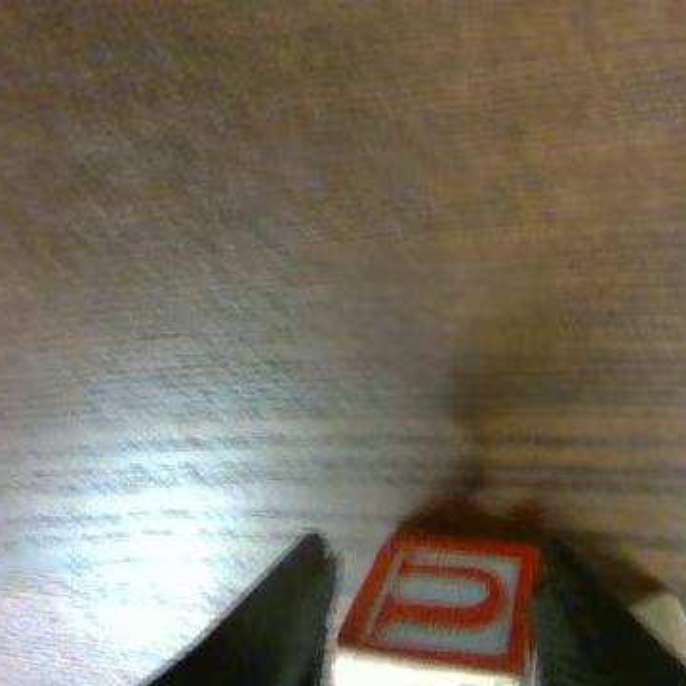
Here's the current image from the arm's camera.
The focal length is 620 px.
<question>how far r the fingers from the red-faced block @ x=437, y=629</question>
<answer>9 millimeters</answer>
